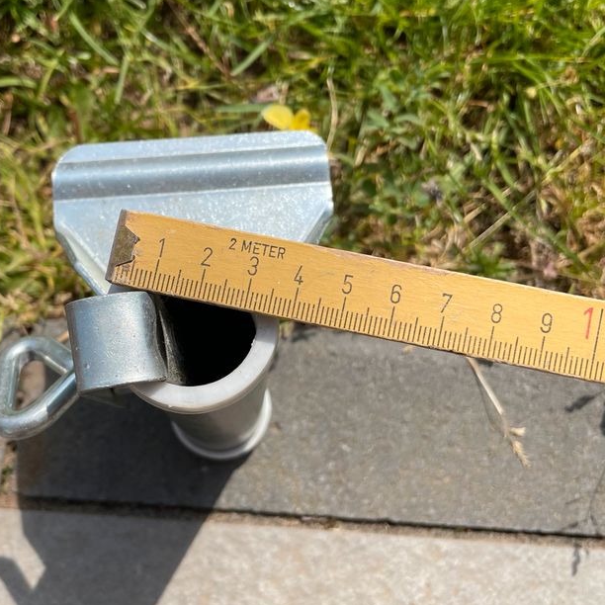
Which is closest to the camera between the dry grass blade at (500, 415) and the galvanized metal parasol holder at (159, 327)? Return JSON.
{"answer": "galvanized metal parasol holder"}

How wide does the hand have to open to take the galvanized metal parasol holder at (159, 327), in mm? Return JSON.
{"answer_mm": 58}

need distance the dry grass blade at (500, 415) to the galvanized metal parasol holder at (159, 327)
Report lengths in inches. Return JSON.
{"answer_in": 4.6}

